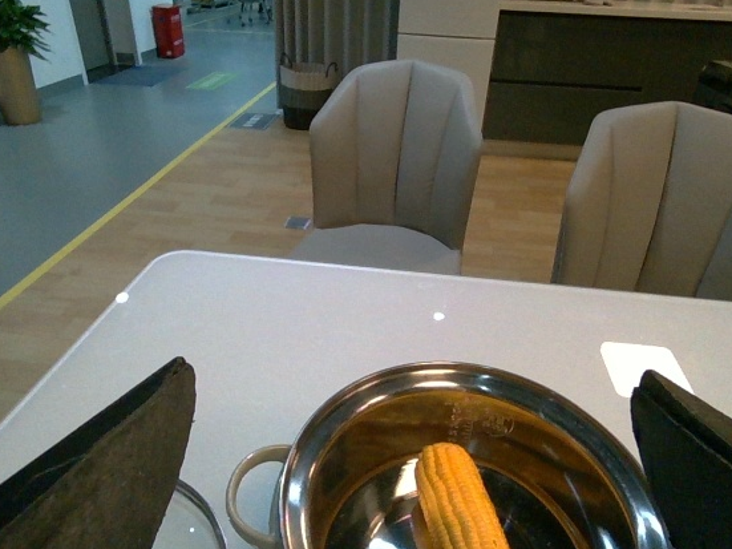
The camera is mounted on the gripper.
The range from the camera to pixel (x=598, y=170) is 1086 millimeters.
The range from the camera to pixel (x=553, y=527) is 401 millimeters.
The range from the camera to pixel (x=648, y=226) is 1165 millimeters.
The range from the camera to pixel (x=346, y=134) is 1459 millimeters.
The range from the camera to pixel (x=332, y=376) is 622 millimeters.
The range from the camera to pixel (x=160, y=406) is 84 millimeters.
